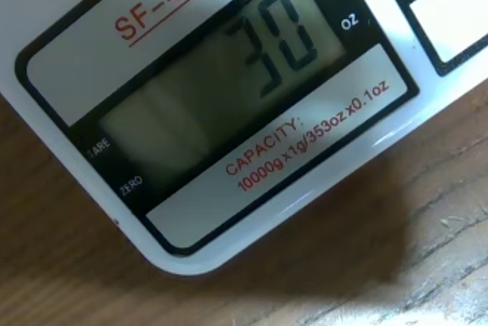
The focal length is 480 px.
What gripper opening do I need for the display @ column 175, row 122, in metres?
0.019
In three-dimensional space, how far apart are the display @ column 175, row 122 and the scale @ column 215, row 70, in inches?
0.6
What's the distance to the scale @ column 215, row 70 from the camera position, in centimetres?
10.2
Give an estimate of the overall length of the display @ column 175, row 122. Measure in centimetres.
5.1
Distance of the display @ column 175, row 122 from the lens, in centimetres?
10.4
